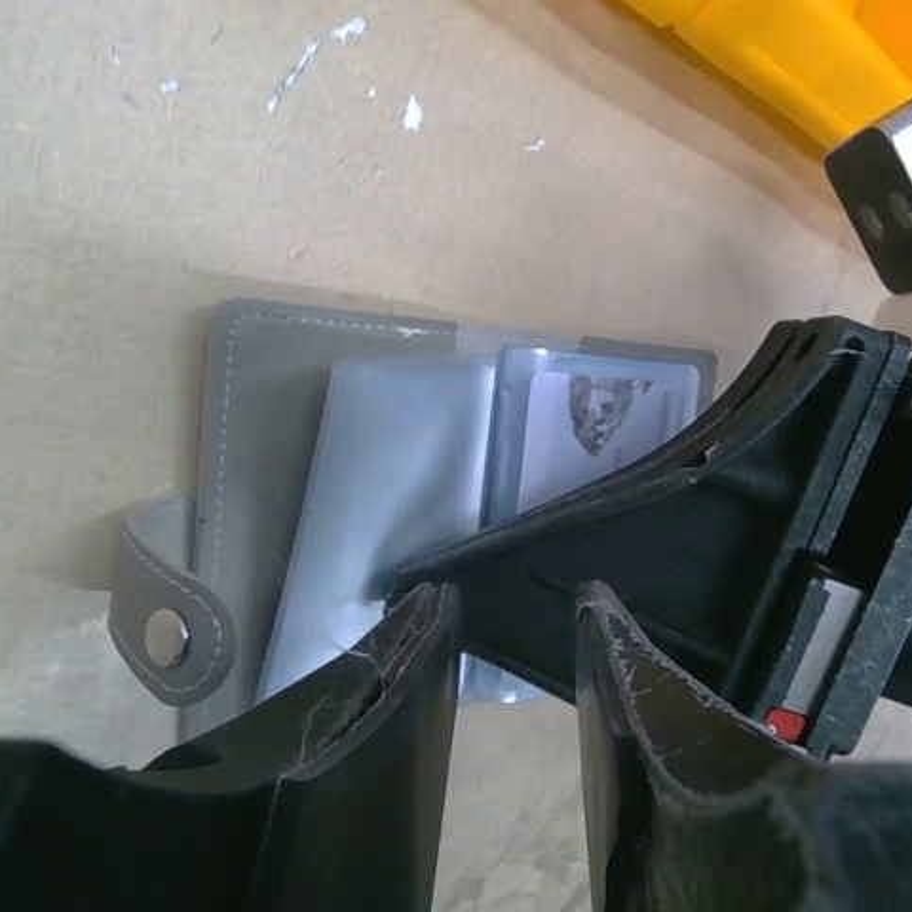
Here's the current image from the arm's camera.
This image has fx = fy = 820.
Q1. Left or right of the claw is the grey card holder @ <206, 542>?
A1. The answer is left.

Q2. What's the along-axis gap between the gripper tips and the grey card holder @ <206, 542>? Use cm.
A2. 2 cm or so.

